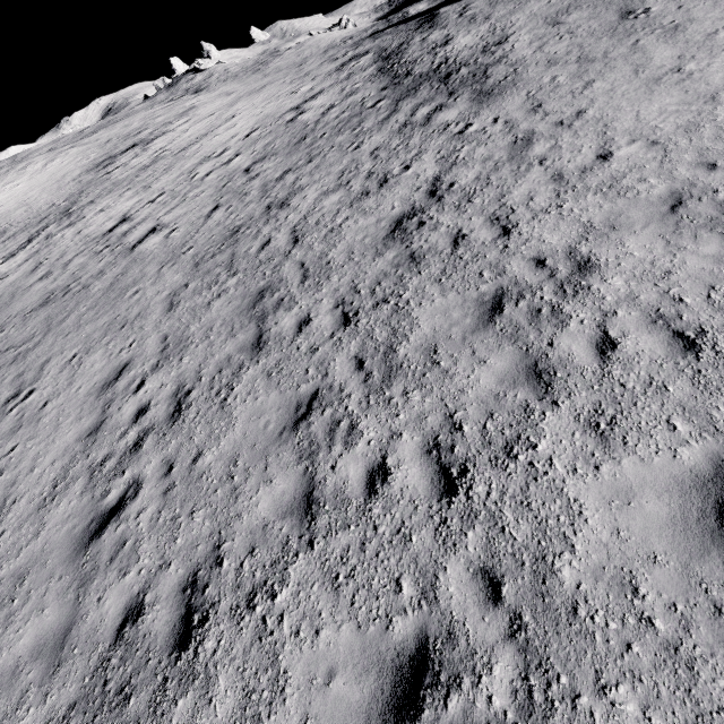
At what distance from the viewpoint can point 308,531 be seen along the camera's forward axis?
17.4ft

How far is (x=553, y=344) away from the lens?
19.8 ft

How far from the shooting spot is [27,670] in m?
5.27

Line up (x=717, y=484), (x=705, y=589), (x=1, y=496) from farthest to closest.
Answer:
(x=1, y=496)
(x=717, y=484)
(x=705, y=589)

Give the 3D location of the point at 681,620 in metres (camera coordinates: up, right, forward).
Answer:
(-2.61, 3.23, 3.66)

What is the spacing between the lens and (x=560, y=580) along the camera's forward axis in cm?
413

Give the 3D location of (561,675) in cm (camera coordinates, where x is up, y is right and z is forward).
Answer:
(-318, 202, 367)

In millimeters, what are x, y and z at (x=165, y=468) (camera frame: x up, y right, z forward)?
(-2034, -3734, 6887)

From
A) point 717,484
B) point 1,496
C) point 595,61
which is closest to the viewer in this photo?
point 717,484

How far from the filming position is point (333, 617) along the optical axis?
179 inches

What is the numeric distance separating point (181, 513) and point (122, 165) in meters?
24.6

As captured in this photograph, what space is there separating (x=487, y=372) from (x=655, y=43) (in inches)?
526

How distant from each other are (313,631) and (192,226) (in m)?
13.6

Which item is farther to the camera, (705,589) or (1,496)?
(1,496)

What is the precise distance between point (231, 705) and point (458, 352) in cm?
580

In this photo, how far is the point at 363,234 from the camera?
9.80 metres

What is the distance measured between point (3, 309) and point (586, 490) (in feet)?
64.0

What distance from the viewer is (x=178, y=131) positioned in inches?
944

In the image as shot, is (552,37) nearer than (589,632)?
No

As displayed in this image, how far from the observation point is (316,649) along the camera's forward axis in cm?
438

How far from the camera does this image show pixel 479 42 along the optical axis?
53.8ft

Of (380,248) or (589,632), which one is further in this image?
(380,248)

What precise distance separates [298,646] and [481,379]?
14.9 ft
